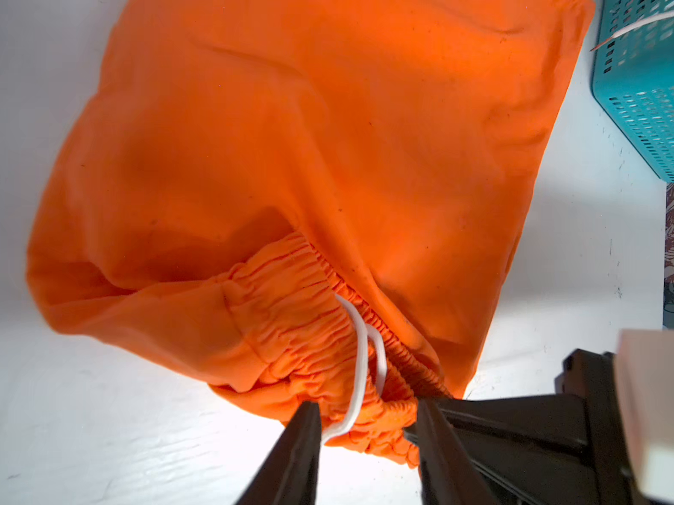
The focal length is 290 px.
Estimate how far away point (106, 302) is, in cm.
11.8
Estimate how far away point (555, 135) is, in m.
0.313
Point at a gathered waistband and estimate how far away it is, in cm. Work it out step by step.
Location: (303, 310)
Endpoints: (223, 276), (403, 461)
Size in pixels = √((403 − 223)² + (461 − 276)²) = 258 px
Real size ≈ 12.5 cm
Depth = focal length × real size / size in pixels = 290 × 12.5 / 258 = 14.1 cm
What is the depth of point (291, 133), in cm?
15.3
